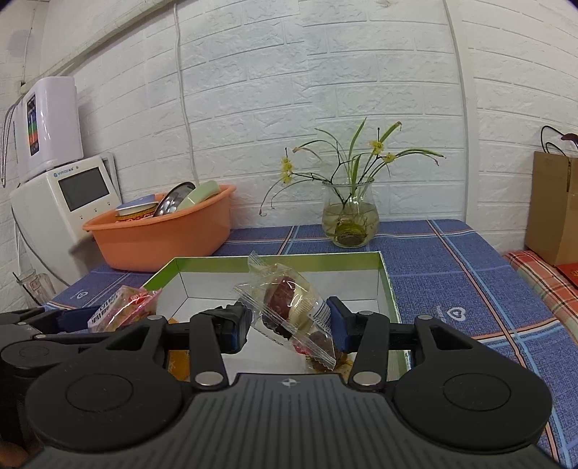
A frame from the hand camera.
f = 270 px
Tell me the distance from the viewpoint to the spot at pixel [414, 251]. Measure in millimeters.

441 millimeters.

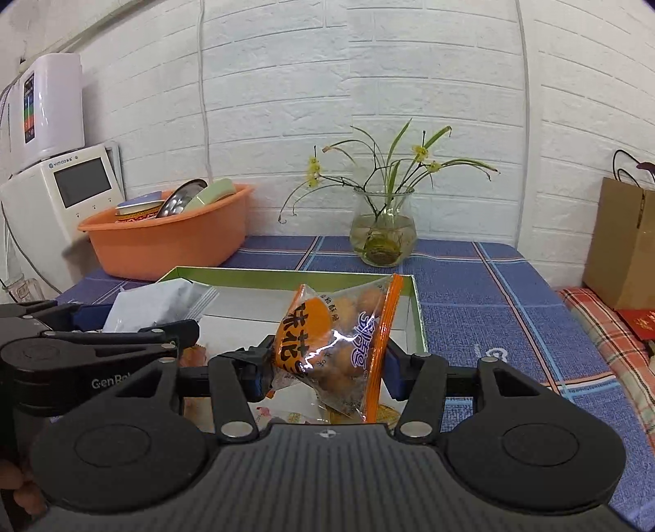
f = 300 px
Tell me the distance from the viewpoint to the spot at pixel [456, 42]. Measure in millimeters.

419 millimeters.

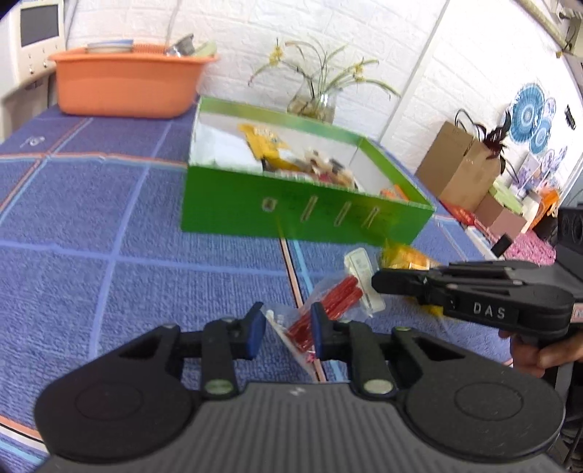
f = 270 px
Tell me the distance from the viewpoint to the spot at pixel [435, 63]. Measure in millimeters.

623 millimeters.

